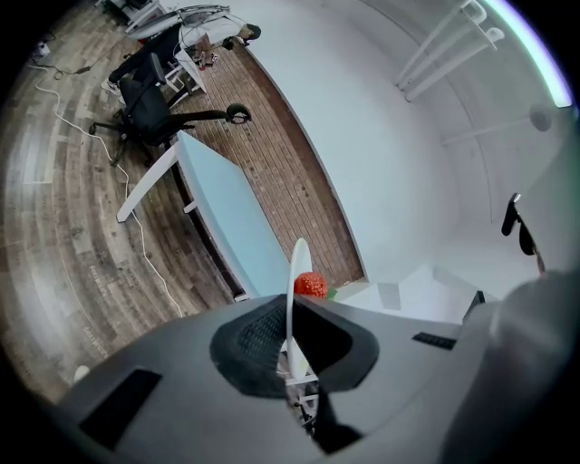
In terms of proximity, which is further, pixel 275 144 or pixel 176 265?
pixel 275 144

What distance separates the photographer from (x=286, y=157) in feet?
3.800

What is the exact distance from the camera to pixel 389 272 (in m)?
1.205

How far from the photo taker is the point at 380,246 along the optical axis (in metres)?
1.162

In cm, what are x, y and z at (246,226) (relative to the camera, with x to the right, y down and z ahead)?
(-23.8, -2.0, 73.2)

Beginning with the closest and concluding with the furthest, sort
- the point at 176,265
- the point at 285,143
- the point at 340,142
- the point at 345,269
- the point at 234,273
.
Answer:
the point at 234,273, the point at 176,265, the point at 340,142, the point at 285,143, the point at 345,269

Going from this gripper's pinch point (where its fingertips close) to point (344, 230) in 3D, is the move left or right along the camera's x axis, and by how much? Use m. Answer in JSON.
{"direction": "right", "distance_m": 0.525}

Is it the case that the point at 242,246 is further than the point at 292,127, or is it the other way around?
the point at 292,127

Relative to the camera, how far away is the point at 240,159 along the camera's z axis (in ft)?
3.789

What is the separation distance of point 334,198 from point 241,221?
894 millimetres

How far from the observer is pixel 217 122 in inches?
42.44

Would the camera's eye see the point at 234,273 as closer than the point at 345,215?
Yes

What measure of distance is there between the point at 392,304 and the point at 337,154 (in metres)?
1.541

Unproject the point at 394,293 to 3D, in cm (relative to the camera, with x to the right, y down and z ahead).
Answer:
(99.3, 60.4, 104.5)

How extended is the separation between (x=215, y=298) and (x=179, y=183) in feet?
4.102

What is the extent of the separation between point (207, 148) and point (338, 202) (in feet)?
3.465

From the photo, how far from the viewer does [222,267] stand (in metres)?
1.366

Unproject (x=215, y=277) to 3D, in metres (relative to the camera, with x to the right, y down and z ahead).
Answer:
(-0.773, 0.497, 1.267)

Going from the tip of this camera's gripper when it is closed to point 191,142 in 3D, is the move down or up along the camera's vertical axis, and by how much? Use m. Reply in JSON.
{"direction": "up", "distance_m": 0.447}

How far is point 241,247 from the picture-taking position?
1.870ft

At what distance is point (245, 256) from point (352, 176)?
1054mm

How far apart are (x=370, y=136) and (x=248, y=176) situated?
1182 millimetres

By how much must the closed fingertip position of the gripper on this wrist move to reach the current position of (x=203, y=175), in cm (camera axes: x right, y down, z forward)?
(-37.0, -28.2, 38.4)

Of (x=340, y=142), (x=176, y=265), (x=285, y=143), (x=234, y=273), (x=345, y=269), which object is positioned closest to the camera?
(x=234, y=273)

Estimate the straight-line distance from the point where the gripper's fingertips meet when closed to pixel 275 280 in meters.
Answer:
0.718

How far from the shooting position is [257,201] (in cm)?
121.1

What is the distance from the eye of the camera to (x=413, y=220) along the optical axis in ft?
3.679
